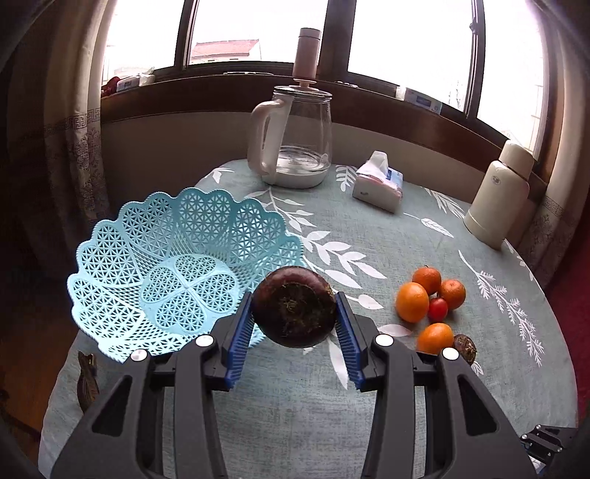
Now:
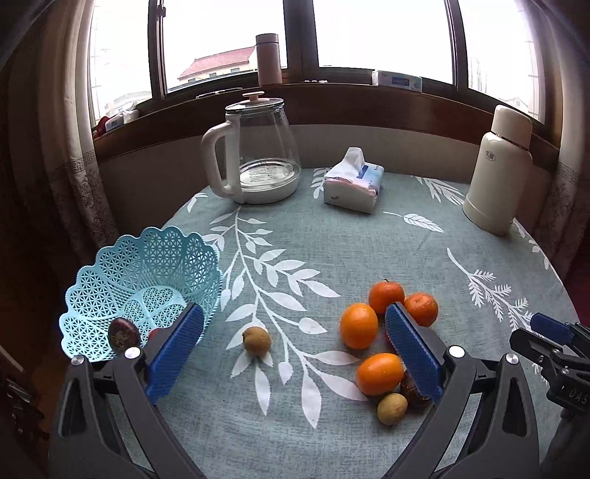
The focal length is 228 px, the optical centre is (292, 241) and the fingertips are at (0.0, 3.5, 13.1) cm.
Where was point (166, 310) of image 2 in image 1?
[211, 280]
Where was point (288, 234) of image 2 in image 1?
[329, 218]
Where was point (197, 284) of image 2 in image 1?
[250, 253]
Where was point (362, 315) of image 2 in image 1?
[419, 291]
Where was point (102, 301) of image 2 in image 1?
[121, 266]
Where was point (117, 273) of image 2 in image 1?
[142, 234]
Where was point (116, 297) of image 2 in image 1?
[139, 262]
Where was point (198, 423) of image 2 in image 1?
[278, 410]
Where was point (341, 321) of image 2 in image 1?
[397, 297]
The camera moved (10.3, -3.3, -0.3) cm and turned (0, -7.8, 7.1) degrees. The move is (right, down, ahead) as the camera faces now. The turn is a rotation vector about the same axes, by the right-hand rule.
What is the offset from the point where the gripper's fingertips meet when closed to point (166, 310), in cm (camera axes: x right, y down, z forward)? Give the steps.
In image 1: (211, 280)
Lens distortion: too large to triangulate
Estimated depth ≈ 23.0 cm
Right of the camera ≈ -14.9 cm
Down from the camera ≈ 8.2 cm
Offset = (right, down, depth) - fingertips = (-14.9, 8.2, 23.0) - (0.0, 3.5, 13.1) = (-14.9, 4.7, 9.9) cm
Between the fingers? no
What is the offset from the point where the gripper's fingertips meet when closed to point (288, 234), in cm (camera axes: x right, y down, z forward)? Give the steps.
In image 1: (329, 218)
Lens distortion: small
Without the rotation = (329, 218) rotated by (0, 7.8, -7.1) degrees = (358, 211)
Disparity in x = 358 - 288 = 70 px
Pixels from centre = 358 - 292 = 66 px
Depth = (focal length * move right - pixels from centre * move ahead) / disparity = (228 * 10.3 - 66 * (-0.3)) / 70 = (2348.4 - (-19.8)) / 70 = 2368.2 / 70 = 33.8 cm
Right of the camera = (x - centre x) * depth / focal length = (288 - 292) * 33.8 / 228 = -0.6 cm
Down from the camera = (y - centre y) * depth / focal length = (234 - 241) * 33.8 / 228 = -1.0 cm
Offset = (right, down, depth) - fingertips = (-0.6, -1.0, 33.8) - (0.0, 3.5, 13.1) = (-0.6, -4.5, 20.7) cm
Between the fingers? no
